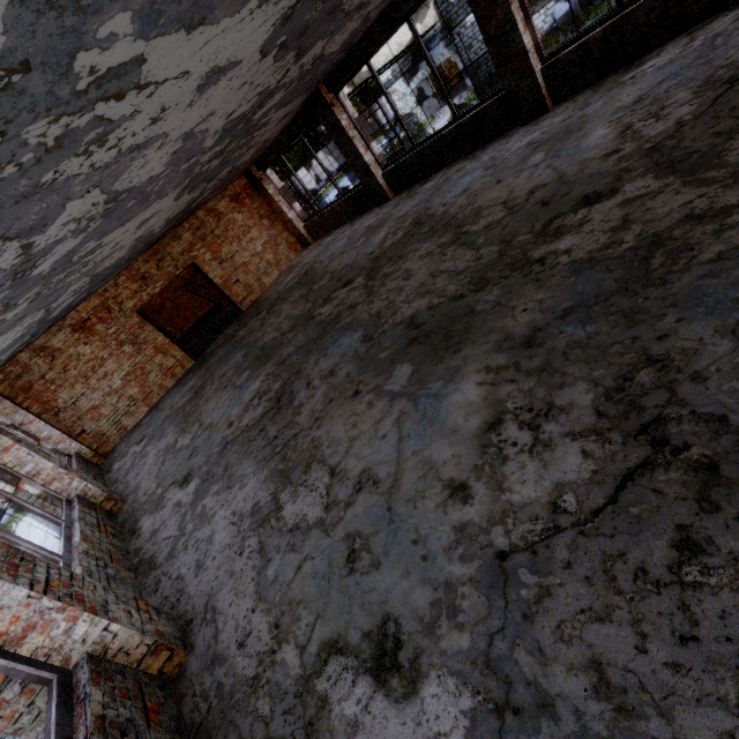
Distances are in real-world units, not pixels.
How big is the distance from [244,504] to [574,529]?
3272 millimetres

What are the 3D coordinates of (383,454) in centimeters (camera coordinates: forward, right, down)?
(316, 12, 73)

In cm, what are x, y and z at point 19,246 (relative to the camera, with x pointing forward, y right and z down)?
(373, -354, -124)

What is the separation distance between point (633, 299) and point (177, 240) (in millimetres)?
12567

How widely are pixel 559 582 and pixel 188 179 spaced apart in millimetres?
8270

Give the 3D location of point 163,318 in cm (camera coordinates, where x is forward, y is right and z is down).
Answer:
(1941, -1083, -270)

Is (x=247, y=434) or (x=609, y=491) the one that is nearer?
(x=609, y=491)

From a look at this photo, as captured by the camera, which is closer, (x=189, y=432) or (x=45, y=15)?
(x=45, y=15)

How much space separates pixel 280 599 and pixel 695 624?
245 cm

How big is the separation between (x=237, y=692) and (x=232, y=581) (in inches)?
35.8

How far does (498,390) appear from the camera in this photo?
9.37ft

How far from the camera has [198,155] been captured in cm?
602

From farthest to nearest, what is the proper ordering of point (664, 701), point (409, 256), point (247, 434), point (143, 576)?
point (409, 256)
point (247, 434)
point (143, 576)
point (664, 701)

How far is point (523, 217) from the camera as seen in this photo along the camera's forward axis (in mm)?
4637

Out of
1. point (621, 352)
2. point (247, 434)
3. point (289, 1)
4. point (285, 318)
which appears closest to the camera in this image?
point (621, 352)

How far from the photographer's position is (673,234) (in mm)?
2855

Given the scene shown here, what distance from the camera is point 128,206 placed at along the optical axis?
18.0 feet

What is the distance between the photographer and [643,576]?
158 centimetres

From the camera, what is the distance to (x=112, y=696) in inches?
90.6

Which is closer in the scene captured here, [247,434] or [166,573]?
[166,573]

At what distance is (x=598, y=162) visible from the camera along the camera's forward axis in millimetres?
4430

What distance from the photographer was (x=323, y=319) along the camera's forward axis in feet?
22.2

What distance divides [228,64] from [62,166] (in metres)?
1.97
